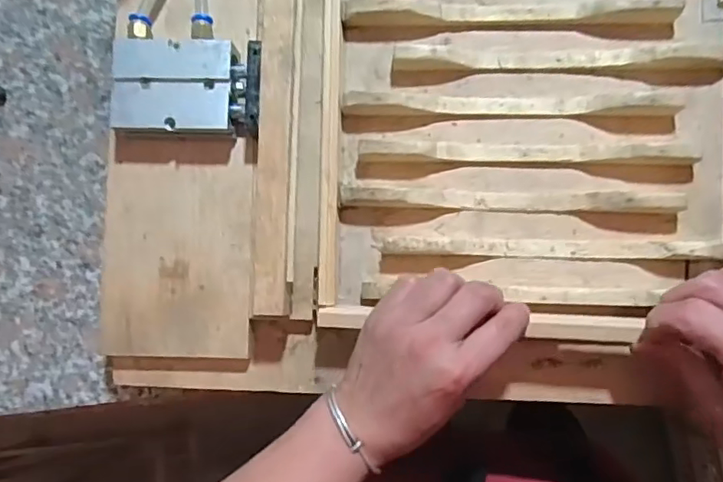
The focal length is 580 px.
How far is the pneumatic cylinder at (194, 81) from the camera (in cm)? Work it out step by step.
Endpoints: (111, 83), (259, 88)
Actual span ≈ 10.4 cm
Apparent span = √((259 - 111)² + (88 - 83)²) = 148 px
Distance = focal length × actual span / apparent span = 580 × 10.4 / 148 = 40.8 cm
